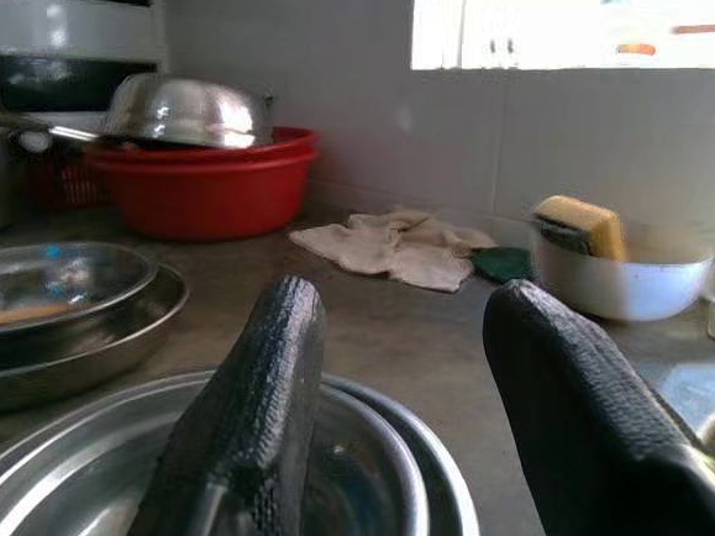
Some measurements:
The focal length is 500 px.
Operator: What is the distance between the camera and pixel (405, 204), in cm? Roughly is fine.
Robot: approximately 66 centimetres
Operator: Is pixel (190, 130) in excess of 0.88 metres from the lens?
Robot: no
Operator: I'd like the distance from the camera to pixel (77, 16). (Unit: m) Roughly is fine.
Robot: approximately 0.86 metres
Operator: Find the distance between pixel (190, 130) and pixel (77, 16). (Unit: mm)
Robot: approximately 510 millimetres
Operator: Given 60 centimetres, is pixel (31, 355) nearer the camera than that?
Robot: yes
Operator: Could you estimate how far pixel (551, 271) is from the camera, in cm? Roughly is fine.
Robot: approximately 41 centimetres
